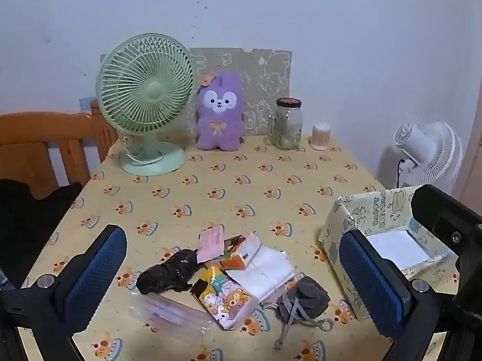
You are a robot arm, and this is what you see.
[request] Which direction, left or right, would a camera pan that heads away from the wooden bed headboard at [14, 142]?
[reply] right
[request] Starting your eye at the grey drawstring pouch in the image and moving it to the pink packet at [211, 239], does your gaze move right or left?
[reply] left
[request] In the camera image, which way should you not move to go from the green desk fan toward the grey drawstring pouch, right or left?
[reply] left
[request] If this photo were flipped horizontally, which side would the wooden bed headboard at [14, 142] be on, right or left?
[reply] right
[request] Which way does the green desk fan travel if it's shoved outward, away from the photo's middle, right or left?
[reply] left
